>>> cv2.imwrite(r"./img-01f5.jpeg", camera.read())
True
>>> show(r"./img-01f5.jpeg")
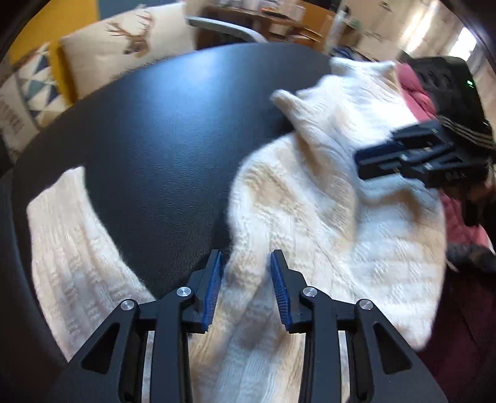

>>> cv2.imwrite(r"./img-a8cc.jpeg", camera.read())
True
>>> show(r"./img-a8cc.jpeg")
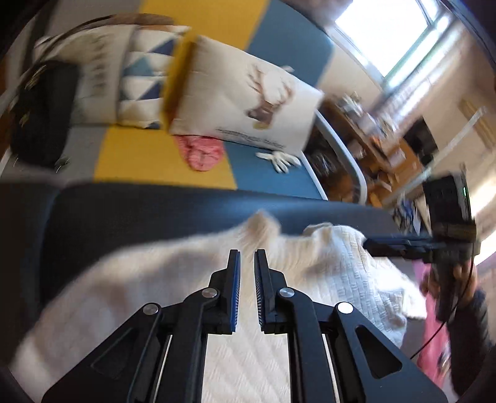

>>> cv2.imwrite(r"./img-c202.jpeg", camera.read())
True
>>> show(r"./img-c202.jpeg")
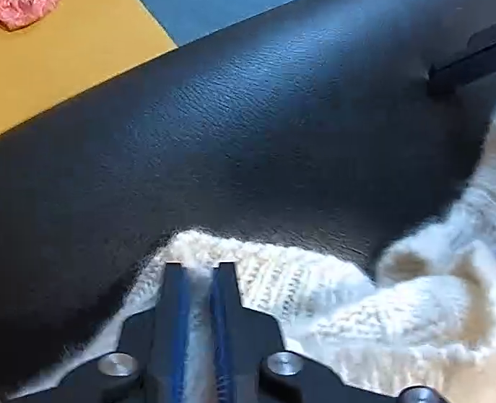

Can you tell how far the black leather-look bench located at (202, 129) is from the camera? 15.3 centimeters.
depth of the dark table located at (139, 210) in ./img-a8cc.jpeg 16.2 centimeters.
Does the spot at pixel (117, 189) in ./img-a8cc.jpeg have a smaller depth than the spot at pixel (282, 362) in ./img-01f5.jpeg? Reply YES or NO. NO.
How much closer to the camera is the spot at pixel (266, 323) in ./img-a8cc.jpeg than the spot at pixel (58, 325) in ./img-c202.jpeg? 5.9 centimeters.
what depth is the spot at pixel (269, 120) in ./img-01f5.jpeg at 21.1 centimeters.
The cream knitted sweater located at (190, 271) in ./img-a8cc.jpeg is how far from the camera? 15.2 centimeters.
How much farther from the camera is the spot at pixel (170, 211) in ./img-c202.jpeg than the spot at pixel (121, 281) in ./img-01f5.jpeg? 4.6 centimeters.
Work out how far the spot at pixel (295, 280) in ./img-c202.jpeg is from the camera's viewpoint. 13.2 centimeters.
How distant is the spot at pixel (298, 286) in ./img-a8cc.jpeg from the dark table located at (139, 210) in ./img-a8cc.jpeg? 17.6 centimeters.
